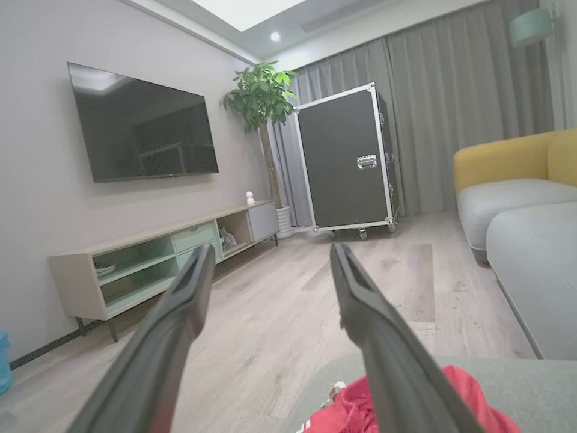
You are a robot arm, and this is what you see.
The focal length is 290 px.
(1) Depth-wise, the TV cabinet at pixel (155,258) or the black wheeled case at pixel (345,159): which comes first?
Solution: TV cabinet
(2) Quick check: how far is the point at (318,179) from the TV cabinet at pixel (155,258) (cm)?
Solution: 159.4
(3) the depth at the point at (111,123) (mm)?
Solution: 1901
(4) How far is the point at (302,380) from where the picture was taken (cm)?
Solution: 98.7
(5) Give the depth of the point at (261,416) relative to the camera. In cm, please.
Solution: 85.6
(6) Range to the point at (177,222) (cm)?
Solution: 243.1
